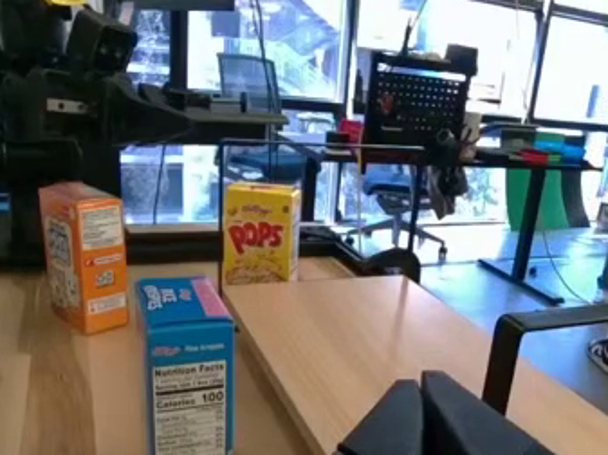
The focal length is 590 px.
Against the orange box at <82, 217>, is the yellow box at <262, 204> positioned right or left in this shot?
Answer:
right
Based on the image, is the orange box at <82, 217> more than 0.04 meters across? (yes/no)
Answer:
yes
